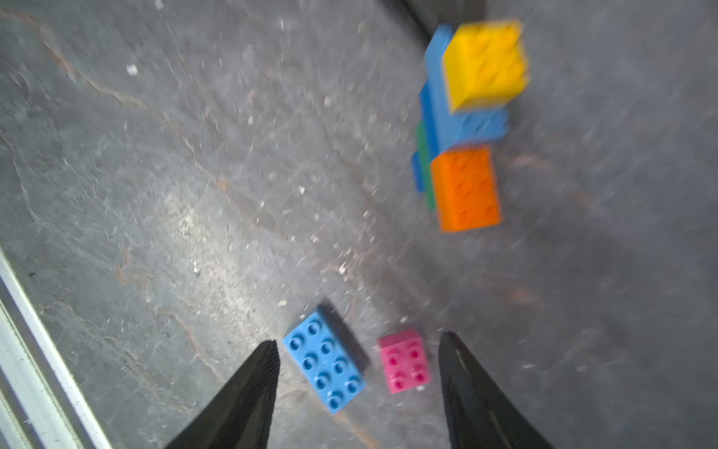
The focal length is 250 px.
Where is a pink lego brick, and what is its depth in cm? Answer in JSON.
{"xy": [407, 373], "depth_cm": 18.7}
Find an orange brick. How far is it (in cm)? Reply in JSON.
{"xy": [462, 170], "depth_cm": 15.9}
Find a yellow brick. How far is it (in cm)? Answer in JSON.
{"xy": [484, 55], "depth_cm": 12.5}
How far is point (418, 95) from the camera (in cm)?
22.5
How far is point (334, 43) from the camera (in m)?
0.224
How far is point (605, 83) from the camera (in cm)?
23.5
